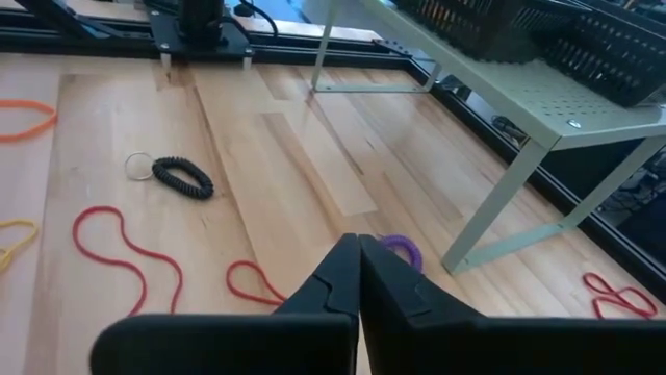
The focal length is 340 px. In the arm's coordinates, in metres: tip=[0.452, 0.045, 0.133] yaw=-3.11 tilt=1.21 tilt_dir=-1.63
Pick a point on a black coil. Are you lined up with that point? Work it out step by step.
Black coil: pixel (183, 178)
Going straight down, the gripper lands: below the picture
Gap right in the picture ≈ -0.115 m
Gap up in the picture ≈ 0.164 m
Picture right, in the arm's axes = (cos(yaw), sin(yaw)) = (cos(-3.11), sin(-3.11)) = (-1.000, -0.032)
Picture up, in the arm's axes = (-sin(yaw), cos(yaw)) = (0.032, -1.000)
Move = gap right · picture right + gap up · picture up = -0.115 · (-1.000, -0.032) + 0.164 · (0.032, -1.000) = (0.120, -0.160) m
New position = tip + move = (0.452, 0.045) + (0.120, -0.160) = (0.572, -0.115) m
Length of the move = √(0.120² + (-0.160)²) = 0.200 m
Lined up (within 0.02 m)? 0.200 ≥ 0.02, so no
